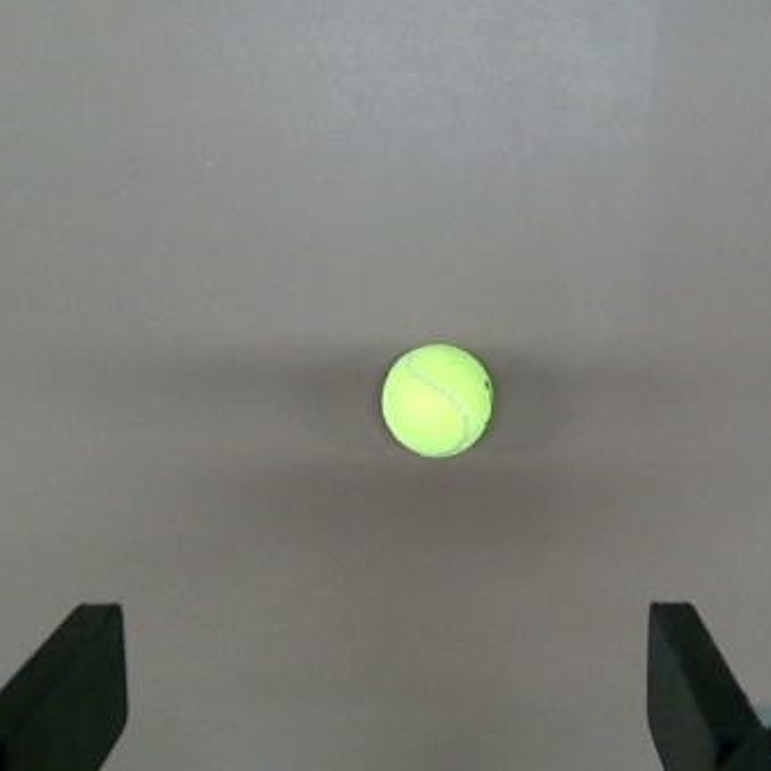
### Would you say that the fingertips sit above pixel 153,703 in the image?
yes

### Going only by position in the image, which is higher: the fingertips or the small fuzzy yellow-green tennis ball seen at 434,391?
the small fuzzy yellow-green tennis ball seen at 434,391

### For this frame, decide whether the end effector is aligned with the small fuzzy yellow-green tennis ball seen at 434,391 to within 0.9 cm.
no

